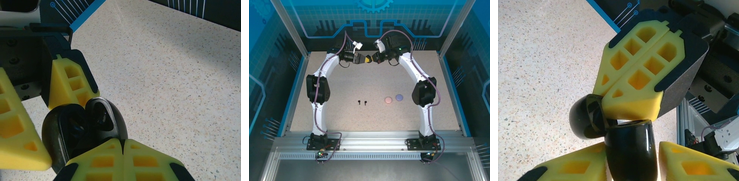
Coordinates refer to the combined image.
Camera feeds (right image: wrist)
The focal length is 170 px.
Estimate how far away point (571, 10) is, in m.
0.51
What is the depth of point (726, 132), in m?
0.50
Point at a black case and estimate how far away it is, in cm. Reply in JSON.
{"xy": [632, 158], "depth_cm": 6.3}
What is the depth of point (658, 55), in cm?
9.6
